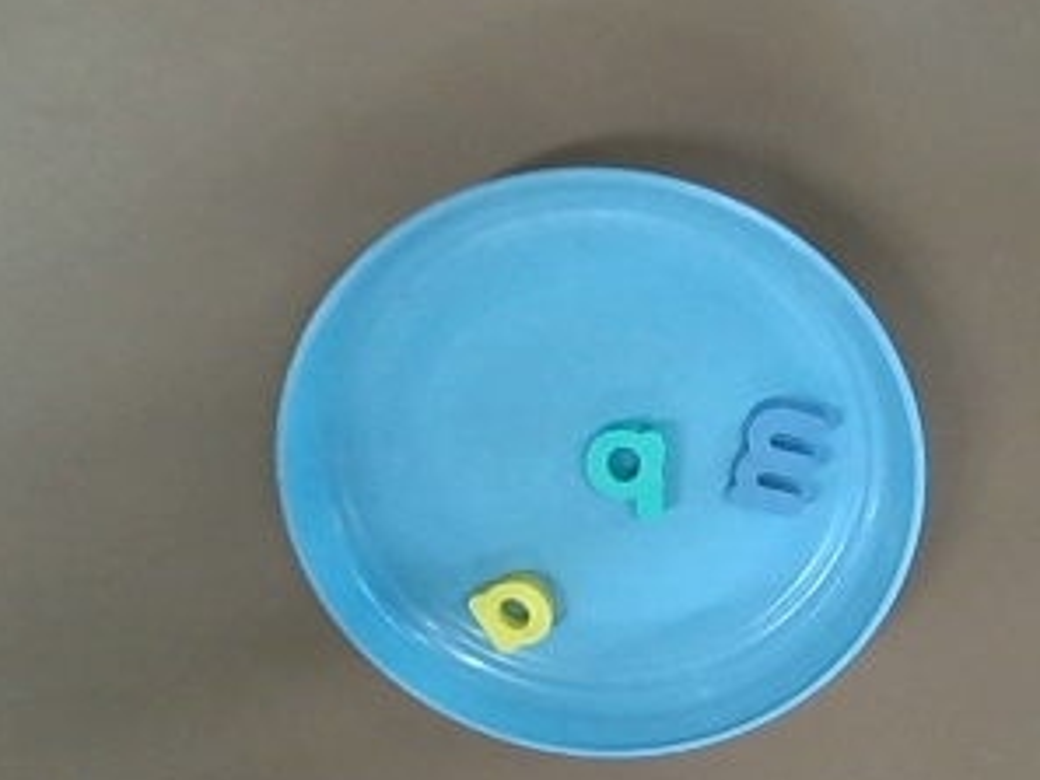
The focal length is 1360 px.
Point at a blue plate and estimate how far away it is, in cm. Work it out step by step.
Location: (597, 410)
Edges: (278, 461), (922, 461)
Size in pixels = 922 - 278 = 644 px
True size ≈ 19.5 cm
Depth = focal length × true size / size in pixels = 1360 × 19.5 / 644 = 41.2 cm
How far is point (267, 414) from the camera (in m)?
0.441
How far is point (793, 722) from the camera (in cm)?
46.8
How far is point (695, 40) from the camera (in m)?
0.380
